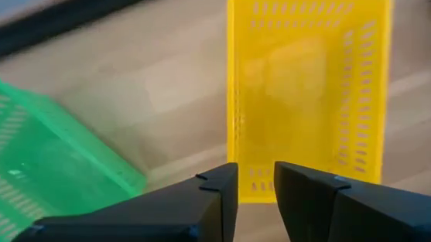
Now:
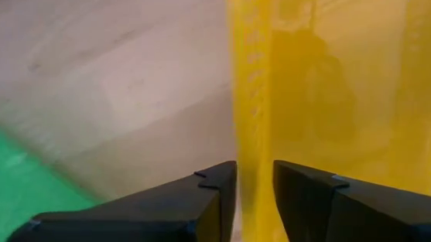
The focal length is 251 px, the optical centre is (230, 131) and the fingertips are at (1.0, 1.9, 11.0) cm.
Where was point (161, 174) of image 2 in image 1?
[175, 145]
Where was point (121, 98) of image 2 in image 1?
[154, 92]
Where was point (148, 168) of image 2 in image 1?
[167, 141]
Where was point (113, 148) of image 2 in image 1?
[144, 125]
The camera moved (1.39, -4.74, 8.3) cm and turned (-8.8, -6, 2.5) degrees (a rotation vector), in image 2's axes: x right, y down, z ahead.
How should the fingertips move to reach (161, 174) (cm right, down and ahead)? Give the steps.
In image 1: (175, 145)
Lens distortion: small
Corrected for the turn = (175, 145) rotated by (8.8, 6, -2.5) degrees = (202, 108)
Parallax in y = 108 - 174 = -66 px
Pixels from centre = 108 - 131 = -23 px
Depth = (focal length * move down - pixels from centre * move ahead) / parallax = (251 * (-4.74) - (-23) * 8.3) / (-66) = (-1189.74 - (-190.9)) / (-66) = -998.84 / (-66) = 15.1 cm
Right of the camera = (x - centre x) * depth / focal length = (161 - 230) * 15.1 / 251 = -4.2 cm
Down from the camera = (y - centre y) * depth / focal length = (174 - 131) * 15.1 / 251 = 2.6 cm
Offset = (right, down, depth) - fingertips = (-4.2, 2.6, 15.1) - (1.0, 1.9, 11.0) = (-5.2, 0.7, 4.1) cm
Between the fingers? no
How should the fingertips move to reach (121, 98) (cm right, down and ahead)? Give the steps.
In image 1: (154, 92)
Lens distortion: small
Corrected for the turn = (154, 92) rotated by (8.8, 6, -2.5) degrees = (177, 56)
Parallax in x = 177 - 121 = 56 px
Pixels from centre = 177 - 230 = -53 px
Depth = (focal length * move right - pixels from centre * move ahead) / parallax = (251 * 1.39 - (-53) * 8.3) / 56 = (348.89 - (-439.9)) / 56 = 788.79 / 56 = 14.1 cm
Right of the camera = (x - centre x) * depth / focal length = (121 - 230) * 14.1 / 251 = -6.1 cm
Down from the camera = (y - centre y) * depth / focal length = (98 - 131) * 14.1 / 251 = -1.9 cm
Offset = (right, down, depth) - fingertips = (-6.1, -1.9, 14.1) - (1.0, 1.9, 11.0) = (-7.1, -3.8, 3.1) cm
Between the fingers? no
